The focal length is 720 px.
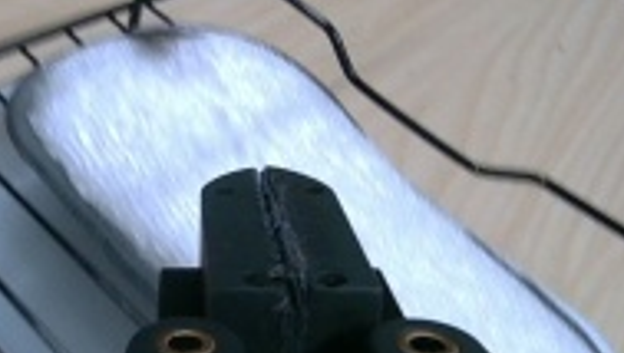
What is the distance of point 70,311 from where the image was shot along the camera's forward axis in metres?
0.18

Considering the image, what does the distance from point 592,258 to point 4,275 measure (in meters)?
0.21

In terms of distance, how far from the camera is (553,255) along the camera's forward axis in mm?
274

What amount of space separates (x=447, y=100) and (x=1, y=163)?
7.65 inches

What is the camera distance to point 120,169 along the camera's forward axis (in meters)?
0.16

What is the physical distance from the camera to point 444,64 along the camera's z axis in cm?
34.1

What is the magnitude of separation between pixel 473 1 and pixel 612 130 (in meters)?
0.10

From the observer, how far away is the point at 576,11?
431mm

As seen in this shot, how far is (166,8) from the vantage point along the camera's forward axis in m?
0.29

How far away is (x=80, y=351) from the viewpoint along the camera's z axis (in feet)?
0.57

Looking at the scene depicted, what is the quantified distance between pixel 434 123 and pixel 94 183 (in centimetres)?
18.1

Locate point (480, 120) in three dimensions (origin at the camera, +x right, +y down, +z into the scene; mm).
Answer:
(69, -24, 318)

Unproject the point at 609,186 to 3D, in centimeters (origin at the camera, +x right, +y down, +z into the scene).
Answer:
(12.1, 0.4, 31.9)

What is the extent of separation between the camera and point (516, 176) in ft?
0.97

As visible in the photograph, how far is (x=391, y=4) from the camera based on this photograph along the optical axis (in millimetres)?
362

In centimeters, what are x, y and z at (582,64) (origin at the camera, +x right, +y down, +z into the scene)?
(13.4, -5.7, 38.8)
